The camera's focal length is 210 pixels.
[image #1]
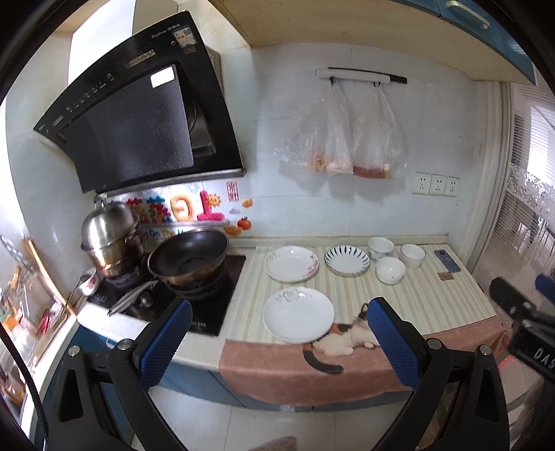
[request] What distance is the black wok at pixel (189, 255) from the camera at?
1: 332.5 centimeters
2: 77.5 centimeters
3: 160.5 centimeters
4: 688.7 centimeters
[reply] 2
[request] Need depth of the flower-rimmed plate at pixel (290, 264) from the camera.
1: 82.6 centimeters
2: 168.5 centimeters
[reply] 1
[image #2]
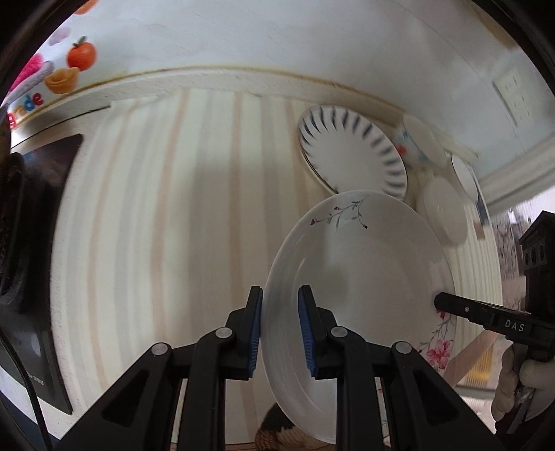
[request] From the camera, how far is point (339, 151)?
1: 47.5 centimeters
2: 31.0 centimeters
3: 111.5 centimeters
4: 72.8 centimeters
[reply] 2
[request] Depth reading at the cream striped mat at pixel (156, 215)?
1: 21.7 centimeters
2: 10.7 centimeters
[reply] 1
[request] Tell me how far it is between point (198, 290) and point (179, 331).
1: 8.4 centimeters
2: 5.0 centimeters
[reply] 2
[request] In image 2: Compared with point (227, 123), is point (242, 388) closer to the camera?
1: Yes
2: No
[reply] 1
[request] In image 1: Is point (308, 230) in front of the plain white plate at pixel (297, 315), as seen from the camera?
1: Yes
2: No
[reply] 2
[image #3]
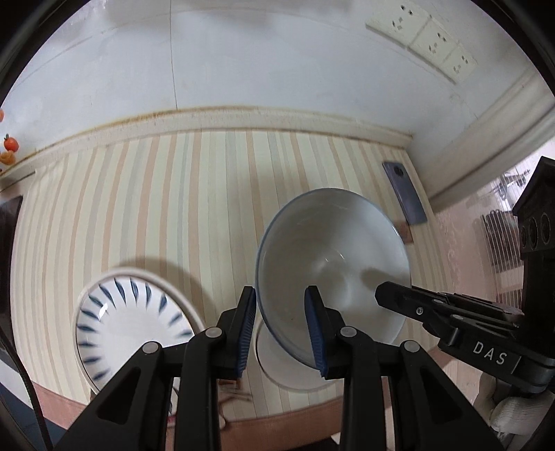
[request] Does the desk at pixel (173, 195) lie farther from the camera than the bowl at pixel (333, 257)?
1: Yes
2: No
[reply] 1
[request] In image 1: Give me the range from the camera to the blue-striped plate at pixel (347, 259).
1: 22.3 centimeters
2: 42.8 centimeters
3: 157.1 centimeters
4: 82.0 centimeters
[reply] 4
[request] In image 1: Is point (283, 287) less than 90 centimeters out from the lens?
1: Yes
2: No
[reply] 1
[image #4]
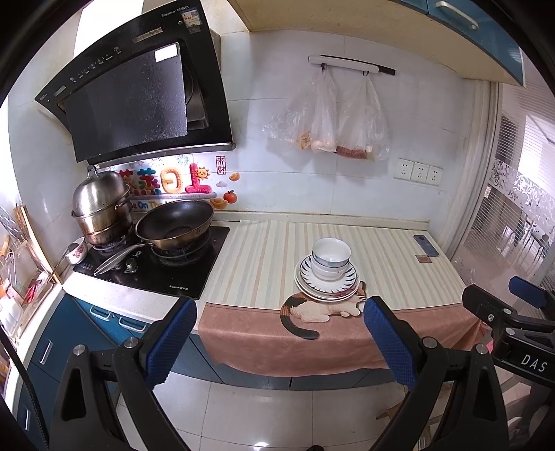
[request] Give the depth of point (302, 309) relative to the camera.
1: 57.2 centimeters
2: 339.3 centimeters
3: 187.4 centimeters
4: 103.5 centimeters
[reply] 1
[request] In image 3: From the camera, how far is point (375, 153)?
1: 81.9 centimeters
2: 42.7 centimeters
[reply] 2
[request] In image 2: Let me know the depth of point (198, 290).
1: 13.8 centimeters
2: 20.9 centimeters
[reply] 2
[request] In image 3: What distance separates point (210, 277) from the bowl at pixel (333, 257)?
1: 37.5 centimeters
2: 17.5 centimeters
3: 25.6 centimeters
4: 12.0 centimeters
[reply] 2
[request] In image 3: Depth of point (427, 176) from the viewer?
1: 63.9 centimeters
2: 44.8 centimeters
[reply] 2
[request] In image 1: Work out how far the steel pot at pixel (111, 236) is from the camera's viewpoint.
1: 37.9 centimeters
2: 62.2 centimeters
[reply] 2
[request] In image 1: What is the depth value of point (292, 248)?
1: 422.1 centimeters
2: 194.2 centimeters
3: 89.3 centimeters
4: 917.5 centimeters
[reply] 3
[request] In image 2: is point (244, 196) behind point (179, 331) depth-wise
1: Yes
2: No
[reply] 1
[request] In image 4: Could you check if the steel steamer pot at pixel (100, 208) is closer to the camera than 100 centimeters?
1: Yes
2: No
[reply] 1
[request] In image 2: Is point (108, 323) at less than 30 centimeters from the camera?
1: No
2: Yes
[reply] 2
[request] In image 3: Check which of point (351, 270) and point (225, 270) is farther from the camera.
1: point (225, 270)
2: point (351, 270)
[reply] 1
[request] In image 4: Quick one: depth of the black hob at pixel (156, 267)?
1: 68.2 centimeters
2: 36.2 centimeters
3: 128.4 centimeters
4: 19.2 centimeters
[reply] 1
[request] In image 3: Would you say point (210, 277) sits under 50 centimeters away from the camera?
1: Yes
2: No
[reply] 1
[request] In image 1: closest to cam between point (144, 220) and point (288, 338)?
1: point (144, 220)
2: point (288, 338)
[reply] 2
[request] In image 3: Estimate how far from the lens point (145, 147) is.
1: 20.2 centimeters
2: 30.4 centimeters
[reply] 2
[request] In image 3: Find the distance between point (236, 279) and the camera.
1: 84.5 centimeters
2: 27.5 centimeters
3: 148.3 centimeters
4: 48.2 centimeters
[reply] 2
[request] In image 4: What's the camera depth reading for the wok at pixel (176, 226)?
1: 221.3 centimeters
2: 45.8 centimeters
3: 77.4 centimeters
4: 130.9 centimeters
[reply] 3
